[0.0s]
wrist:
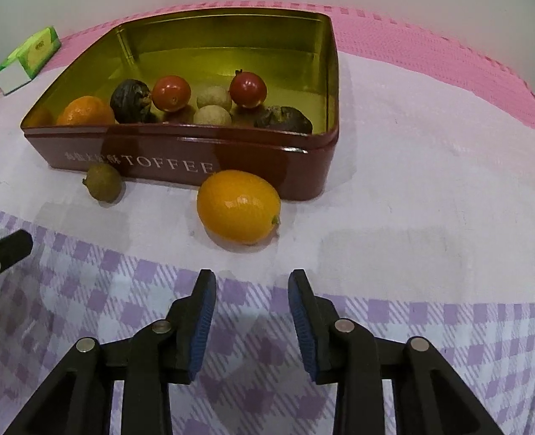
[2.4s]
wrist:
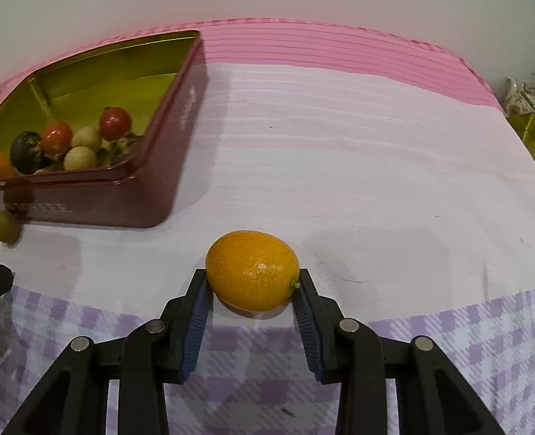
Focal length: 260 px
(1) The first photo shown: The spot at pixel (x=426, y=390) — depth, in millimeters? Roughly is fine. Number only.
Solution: 49
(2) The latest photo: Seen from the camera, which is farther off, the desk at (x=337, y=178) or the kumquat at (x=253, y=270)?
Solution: desk
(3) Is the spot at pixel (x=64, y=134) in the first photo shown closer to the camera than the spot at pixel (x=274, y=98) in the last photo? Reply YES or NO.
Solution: YES.
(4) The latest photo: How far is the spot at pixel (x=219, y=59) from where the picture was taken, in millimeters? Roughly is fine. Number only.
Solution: 245
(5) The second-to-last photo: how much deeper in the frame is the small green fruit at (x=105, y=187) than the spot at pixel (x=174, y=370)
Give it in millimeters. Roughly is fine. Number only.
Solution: 75
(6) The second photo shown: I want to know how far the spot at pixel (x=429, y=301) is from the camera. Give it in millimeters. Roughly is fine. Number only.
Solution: 122
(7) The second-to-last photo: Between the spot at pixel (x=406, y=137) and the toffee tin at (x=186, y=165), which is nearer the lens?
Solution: toffee tin at (x=186, y=165)
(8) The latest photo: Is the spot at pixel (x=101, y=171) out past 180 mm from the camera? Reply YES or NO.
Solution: NO.
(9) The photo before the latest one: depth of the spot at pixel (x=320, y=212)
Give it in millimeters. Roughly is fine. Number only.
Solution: 146
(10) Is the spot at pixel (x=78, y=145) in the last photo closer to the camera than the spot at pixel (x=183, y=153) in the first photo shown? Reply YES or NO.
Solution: NO.
